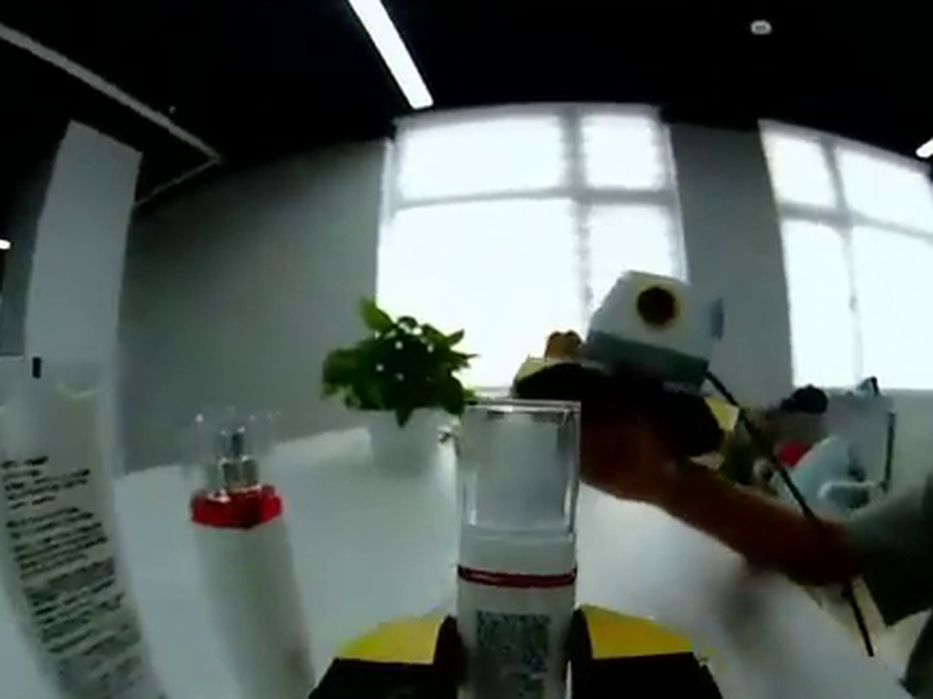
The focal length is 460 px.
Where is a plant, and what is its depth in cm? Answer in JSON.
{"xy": [404, 367], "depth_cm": 96.6}
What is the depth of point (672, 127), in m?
2.264
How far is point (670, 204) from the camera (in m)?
2.345
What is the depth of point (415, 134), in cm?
249.5
